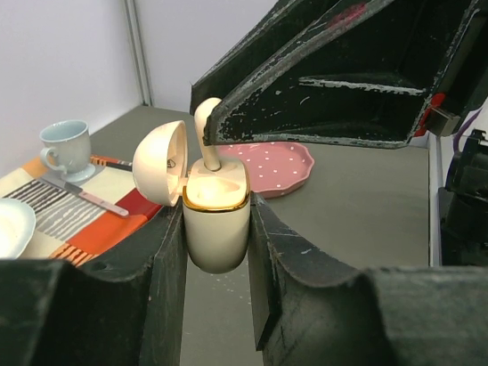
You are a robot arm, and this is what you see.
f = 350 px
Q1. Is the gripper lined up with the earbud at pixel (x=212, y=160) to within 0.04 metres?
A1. Yes.

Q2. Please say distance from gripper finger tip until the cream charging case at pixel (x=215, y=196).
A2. The gap is 0.04 metres.

